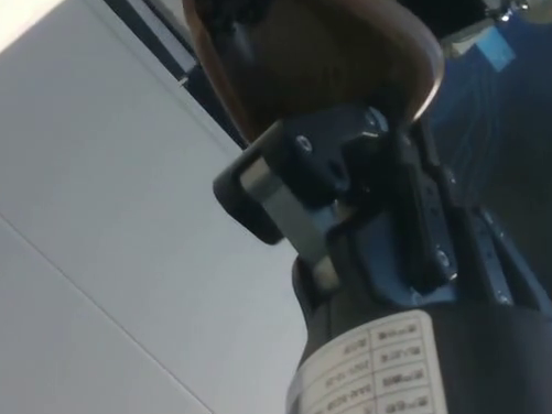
Query: The spot at 95,62 or the spot at 496,99, which one's closer?
Result: the spot at 95,62
Query: I want to know how far the spot at 281,402 is from the camera. Report lengths in centimetres.
Result: approximately 123 cm
Query: Compute the depth of the spot at 56,360 in camera coordinates. Report lengths in centimetres.
Result: approximately 113 cm
Query: Is the spot at 161,152 nearer than 69 cm to the camera or not?
Result: nope
Query: i need the depth for the spot at 51,227
Report lengths in centimetres.
Result: approximately 115 cm
